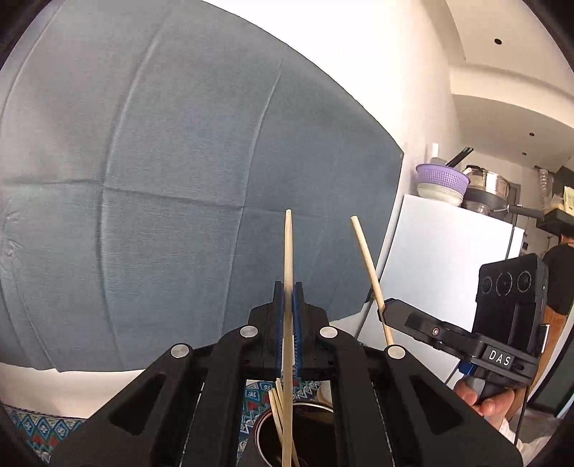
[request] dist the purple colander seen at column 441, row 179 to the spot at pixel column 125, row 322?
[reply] 929 millimetres or so.
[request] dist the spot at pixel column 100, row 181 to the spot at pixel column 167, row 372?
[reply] 247 millimetres or so.
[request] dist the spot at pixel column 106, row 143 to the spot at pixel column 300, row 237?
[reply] 371 millimetres or so.
